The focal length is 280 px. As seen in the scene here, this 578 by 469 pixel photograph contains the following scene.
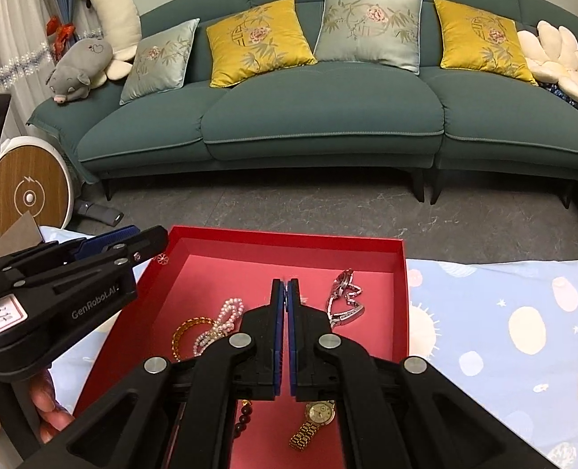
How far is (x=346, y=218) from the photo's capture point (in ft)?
2.878

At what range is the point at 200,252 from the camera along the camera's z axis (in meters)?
0.307

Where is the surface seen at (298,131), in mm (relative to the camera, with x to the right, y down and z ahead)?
(25, -271, 688)

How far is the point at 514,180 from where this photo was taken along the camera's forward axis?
2.801 ft

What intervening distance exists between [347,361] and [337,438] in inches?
5.92

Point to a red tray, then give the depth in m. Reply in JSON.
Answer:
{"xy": [402, 295], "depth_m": 0.208}

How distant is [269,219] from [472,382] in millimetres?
814

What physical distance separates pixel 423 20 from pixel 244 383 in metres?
1.269

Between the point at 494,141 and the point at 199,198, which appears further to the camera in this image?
the point at 199,198

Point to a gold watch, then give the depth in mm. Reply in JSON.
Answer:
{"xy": [314, 421], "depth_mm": 171}

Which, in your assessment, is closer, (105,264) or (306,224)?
(105,264)

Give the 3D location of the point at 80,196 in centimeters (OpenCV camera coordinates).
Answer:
(-123.1, -19.9, 126.4)

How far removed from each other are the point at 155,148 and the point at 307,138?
509 millimetres

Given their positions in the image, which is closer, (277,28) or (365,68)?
(365,68)

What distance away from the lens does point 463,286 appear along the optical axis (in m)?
0.230

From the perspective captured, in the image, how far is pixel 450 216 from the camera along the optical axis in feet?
2.618

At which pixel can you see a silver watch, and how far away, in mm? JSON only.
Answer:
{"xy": [342, 299], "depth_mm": 249}

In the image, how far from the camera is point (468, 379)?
169mm

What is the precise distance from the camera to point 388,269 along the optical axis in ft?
0.841

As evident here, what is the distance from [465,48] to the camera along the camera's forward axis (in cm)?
68.6
